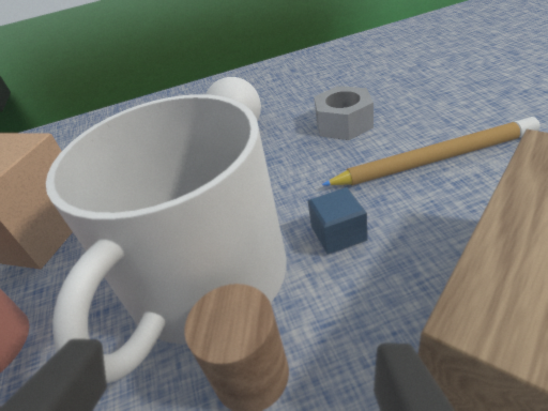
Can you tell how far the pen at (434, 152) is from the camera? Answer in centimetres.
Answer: Approx. 24.3 centimetres
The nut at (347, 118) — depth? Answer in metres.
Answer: Approx. 0.272 metres
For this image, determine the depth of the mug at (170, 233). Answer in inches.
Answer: Approx. 5.4 inches
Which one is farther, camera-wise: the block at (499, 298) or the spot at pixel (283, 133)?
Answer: The spot at pixel (283, 133)
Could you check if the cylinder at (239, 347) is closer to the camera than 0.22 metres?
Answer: Yes
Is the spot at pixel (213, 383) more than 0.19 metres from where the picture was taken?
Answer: No
